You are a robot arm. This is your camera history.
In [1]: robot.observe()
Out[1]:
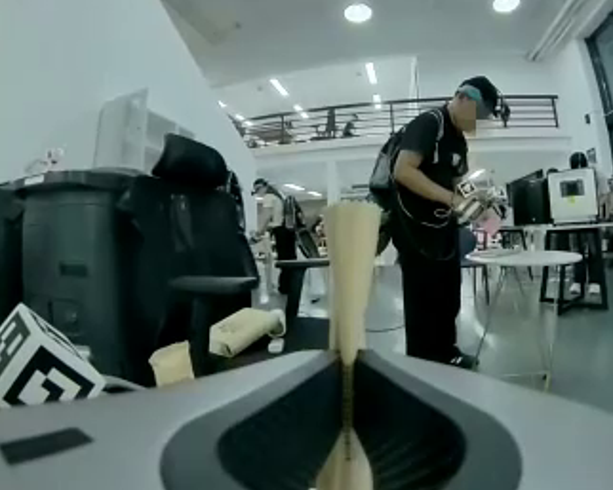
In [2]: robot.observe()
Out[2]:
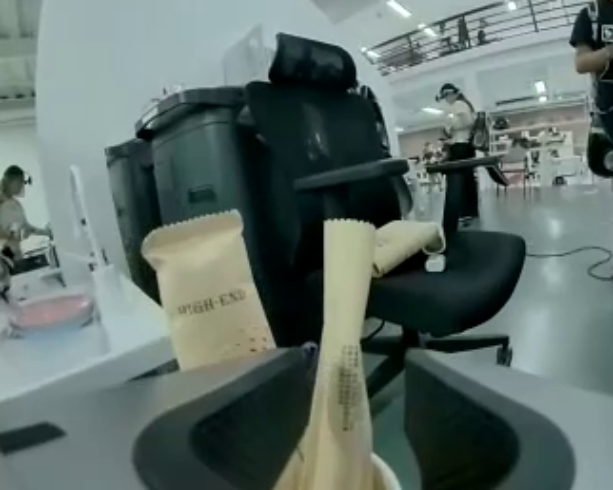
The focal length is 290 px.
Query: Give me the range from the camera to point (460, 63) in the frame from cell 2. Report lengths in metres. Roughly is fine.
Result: 3.8 m
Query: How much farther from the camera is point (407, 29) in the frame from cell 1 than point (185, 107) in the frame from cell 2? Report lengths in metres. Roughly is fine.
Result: 3.7 m
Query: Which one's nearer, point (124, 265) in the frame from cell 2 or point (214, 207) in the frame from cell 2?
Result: Point (214, 207) in the frame from cell 2
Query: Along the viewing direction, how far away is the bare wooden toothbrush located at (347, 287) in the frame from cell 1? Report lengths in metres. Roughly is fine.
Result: 0.1 m
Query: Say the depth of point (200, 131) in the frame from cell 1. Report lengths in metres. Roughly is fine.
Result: 3.1 m
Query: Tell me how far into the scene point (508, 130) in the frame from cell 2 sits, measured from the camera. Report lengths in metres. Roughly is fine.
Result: 3.8 m
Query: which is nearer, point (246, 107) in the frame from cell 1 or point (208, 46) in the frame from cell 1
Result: Point (208, 46) in the frame from cell 1
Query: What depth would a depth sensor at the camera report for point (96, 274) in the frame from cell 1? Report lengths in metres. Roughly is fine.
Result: 0.9 m
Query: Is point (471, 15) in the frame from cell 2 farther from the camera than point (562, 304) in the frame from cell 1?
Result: Yes
